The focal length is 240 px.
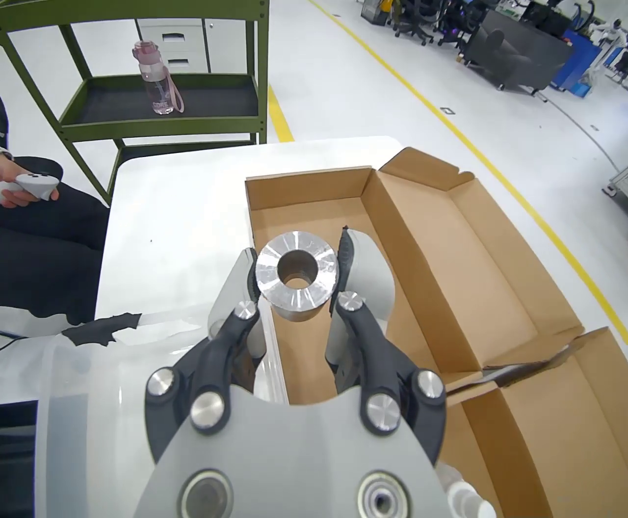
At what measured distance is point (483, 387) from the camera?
0.224 m

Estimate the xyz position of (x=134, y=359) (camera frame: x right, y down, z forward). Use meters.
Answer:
(-0.206, 0.135, 0.272)

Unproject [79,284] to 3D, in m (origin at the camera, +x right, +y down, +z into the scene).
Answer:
(-0.442, 0.074, 0.437)

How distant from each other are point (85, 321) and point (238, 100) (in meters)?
0.874

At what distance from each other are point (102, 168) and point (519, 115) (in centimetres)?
339.3

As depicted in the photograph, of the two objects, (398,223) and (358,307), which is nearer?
(358,307)

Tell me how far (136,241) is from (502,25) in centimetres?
381.3

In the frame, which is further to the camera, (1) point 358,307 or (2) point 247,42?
(2) point 247,42

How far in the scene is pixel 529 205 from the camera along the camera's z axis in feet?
4.590

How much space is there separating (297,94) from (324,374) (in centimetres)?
198.8

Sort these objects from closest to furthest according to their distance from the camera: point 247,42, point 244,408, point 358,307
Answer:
point 244,408 < point 358,307 < point 247,42

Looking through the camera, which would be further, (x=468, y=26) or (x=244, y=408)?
(x=468, y=26)

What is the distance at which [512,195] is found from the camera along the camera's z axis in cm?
142.5

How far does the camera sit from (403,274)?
343 millimetres

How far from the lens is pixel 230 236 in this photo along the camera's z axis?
1.224ft

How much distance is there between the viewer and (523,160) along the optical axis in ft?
5.489

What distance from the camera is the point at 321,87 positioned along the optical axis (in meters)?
1.860

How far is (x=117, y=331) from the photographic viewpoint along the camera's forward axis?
0.684 feet

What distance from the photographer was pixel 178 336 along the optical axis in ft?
0.863

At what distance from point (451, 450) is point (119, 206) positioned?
58.3cm

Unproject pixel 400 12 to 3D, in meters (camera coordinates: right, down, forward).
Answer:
(1.209, -2.996, 2.770)

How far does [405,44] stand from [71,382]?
3941 mm

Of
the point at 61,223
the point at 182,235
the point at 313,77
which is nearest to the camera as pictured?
the point at 182,235
